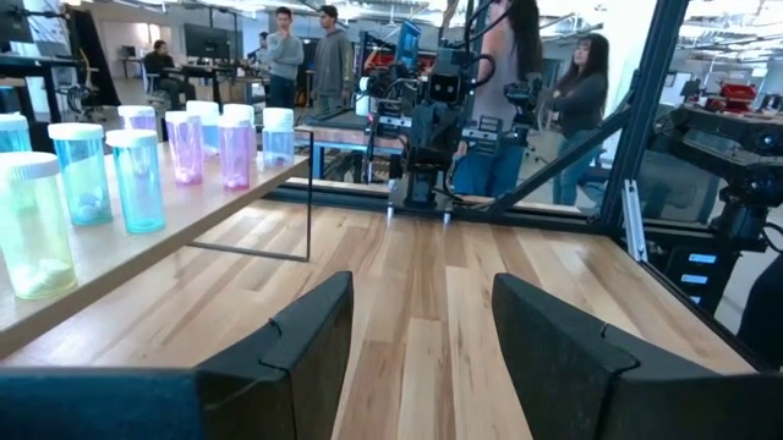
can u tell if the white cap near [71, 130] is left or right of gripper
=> left
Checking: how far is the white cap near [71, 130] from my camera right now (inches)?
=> roughly 9 inches
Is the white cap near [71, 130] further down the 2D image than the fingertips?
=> no
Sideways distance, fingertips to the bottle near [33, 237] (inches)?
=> 7 inches to the left
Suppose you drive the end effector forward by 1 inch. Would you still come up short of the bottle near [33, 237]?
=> yes
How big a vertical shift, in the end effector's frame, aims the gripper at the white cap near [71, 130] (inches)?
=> 1 inch up
